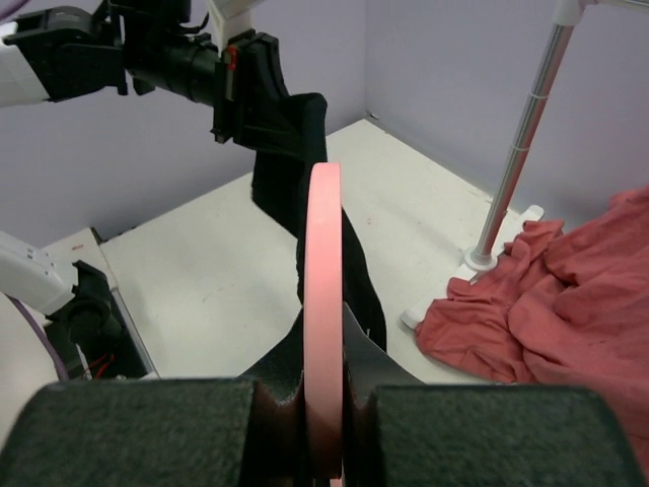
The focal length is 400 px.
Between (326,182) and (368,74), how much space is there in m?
1.019

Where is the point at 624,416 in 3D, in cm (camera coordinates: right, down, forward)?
(27.6, 15.8, 37.3)

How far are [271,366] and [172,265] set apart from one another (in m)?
0.725

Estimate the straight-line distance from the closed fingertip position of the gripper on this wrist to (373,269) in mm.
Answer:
574

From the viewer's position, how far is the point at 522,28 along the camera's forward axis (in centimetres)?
64.6

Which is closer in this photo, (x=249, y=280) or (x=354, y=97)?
(x=249, y=280)

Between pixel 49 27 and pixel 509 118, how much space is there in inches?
27.86

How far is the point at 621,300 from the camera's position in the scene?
20.75 inches

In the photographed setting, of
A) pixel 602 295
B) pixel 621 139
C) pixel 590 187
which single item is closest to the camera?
pixel 602 295

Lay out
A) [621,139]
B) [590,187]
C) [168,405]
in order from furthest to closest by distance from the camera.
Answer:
[590,187] > [621,139] > [168,405]

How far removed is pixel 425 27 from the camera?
0.807 metres

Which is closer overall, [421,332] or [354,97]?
[421,332]

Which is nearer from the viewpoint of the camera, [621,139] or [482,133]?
[621,139]

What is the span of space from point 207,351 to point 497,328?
17.72 inches

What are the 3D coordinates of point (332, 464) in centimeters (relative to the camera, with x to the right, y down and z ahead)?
(0.0, 4.3, 7.9)

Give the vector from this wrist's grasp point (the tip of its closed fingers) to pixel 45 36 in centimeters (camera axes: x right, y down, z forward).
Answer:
(-23.1, -19.1, 16.9)

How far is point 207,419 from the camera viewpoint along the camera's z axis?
3.2cm

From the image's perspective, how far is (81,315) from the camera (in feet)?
1.744

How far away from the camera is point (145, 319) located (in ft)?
2.214

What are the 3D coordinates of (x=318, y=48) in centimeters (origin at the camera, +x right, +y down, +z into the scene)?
(-3.1, -45.8, 90.2)

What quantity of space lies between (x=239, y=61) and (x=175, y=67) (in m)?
0.069

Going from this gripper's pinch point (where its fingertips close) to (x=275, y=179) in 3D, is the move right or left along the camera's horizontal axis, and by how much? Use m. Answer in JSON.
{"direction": "left", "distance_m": 0.059}

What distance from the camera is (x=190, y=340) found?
0.644 metres

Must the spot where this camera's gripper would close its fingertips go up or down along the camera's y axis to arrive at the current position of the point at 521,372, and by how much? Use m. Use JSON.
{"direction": "down", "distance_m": 0.150}

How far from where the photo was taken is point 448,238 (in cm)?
75.6

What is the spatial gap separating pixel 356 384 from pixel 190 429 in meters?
0.048

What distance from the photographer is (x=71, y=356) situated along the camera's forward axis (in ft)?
2.058
